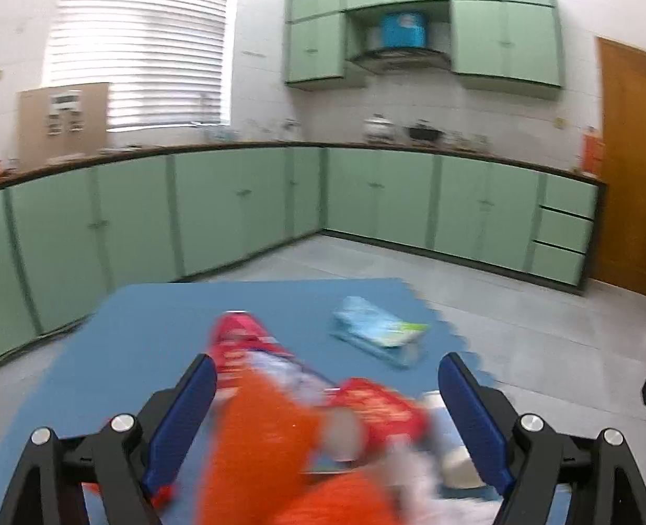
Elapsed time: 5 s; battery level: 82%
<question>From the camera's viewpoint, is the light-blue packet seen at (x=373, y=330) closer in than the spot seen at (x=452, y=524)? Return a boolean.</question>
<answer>False</answer>
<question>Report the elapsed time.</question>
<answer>The elapsed time is 5 s.</answer>
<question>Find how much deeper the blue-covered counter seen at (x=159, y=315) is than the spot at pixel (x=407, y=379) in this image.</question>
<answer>Roughly 11.6cm</answer>
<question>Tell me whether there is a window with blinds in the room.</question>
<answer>Yes, there is.</answer>
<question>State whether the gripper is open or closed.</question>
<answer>It is open.</answer>
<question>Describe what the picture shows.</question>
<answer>A gripper with blue-padded fingers reaches over a blue surface holding a pile of blurry red, orange and white items and a light-blue packet, in a room with green cabinets and a pale tiled floor.</answer>
